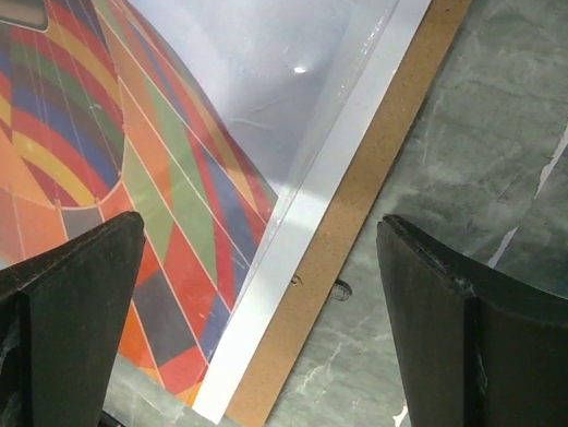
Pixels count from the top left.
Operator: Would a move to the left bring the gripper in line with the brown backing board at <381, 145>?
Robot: no
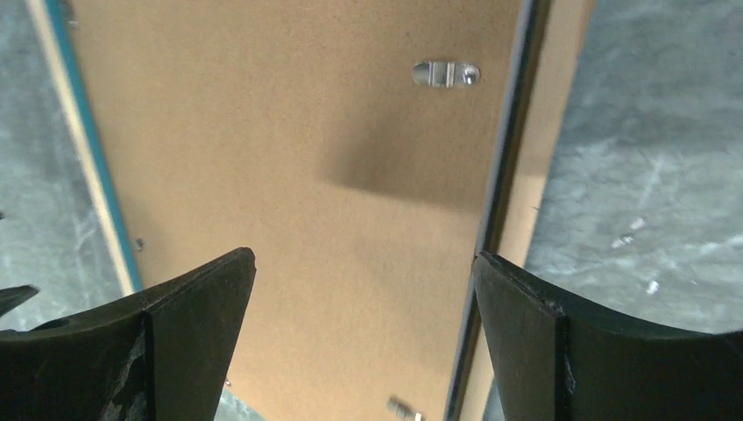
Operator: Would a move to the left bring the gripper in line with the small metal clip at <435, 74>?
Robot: no
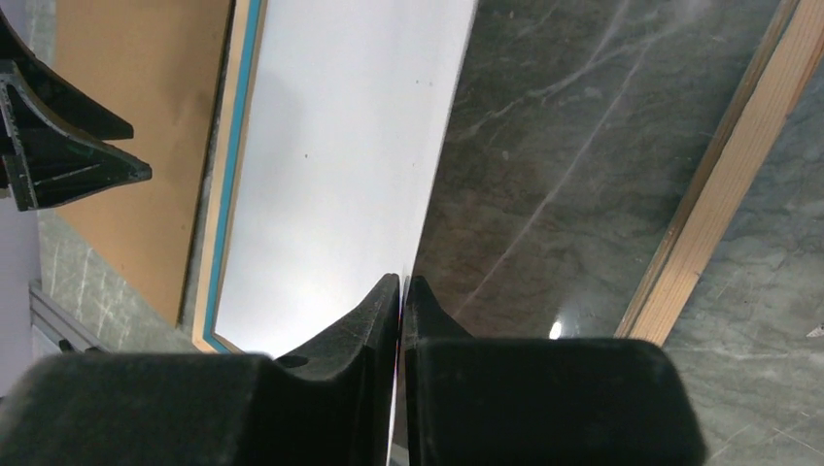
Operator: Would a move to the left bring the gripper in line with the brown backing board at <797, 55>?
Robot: no
